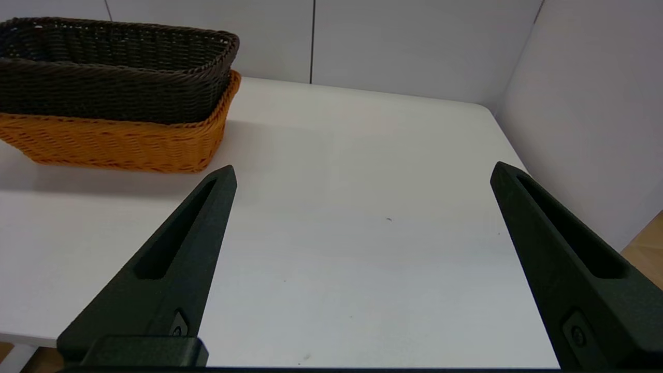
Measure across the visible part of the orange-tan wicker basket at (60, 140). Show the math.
Actual span ≈ 22.4 cm
Edges: (27, 155), (225, 119)
Span in pixels = √((225 - 27)² + (155 - 119)²) = 201 px
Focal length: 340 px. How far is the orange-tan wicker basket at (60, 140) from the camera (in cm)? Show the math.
Distance = focal length · actual span / span in pixels = 340 · 22.4 / 201 = 37.9 cm
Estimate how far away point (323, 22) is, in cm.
56.5
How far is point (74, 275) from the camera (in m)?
0.285
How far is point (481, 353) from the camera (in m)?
0.259
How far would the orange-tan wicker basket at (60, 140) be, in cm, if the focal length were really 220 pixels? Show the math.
Distance = focal length · actual span / span in pixels = 220 · 22.4 / 201 = 24.5 cm
